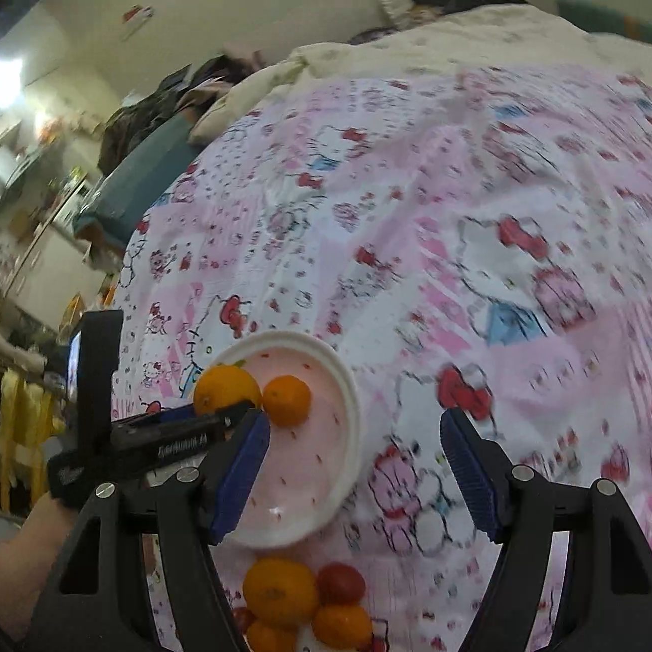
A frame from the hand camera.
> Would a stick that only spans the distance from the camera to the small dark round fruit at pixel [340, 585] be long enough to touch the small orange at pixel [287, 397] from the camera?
no
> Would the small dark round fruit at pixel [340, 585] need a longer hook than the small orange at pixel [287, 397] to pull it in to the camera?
no
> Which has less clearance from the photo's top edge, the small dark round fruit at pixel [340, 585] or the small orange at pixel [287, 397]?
the small orange
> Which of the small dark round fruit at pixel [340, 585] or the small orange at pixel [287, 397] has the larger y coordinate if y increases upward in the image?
the small orange
